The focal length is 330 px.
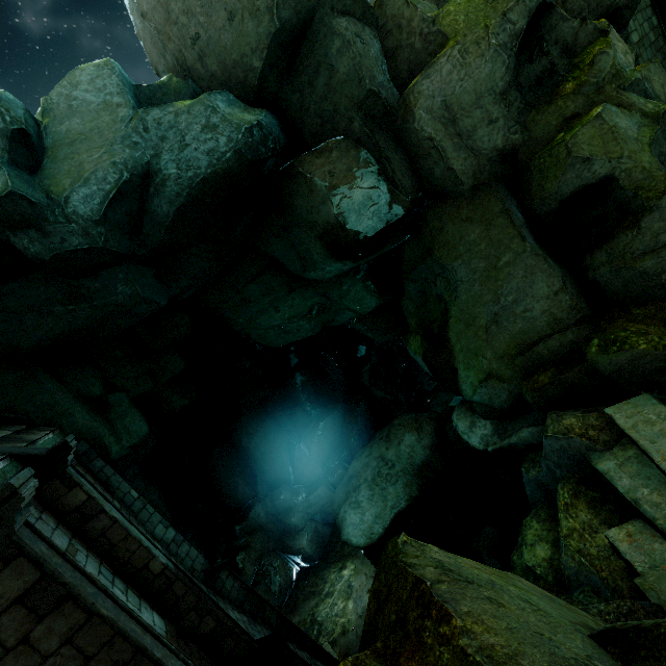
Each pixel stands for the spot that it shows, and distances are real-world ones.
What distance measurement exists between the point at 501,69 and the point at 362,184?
385 cm

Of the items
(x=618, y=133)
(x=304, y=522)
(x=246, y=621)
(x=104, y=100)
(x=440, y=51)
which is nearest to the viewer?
(x=618, y=133)

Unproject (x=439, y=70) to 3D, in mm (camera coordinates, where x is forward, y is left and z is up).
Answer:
(7746, -2481, 6112)

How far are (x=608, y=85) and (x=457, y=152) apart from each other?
3.38m

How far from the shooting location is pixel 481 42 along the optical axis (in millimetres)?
7391

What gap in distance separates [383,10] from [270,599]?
24.1m

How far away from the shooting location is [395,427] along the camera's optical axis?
1477cm

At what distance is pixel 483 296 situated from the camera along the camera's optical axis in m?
8.54

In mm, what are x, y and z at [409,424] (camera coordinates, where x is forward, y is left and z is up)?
(14281, -3280, -3905)

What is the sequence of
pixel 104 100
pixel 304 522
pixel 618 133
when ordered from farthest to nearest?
1. pixel 304 522
2. pixel 104 100
3. pixel 618 133

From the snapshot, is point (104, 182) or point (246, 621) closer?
point (104, 182)

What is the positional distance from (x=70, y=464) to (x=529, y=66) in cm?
1328

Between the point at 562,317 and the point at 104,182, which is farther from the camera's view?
the point at 562,317

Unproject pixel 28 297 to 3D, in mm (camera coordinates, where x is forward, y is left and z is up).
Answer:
(7945, 7263, 857)

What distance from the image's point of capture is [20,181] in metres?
6.63

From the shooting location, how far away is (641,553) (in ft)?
16.6

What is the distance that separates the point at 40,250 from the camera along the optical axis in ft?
23.6

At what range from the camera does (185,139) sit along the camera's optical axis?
24.7ft

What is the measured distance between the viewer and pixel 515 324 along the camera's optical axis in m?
8.38

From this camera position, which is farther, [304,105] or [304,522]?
[304,522]

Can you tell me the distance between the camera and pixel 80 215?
716 centimetres

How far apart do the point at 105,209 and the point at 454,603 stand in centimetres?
887

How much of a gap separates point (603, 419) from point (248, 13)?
11061mm
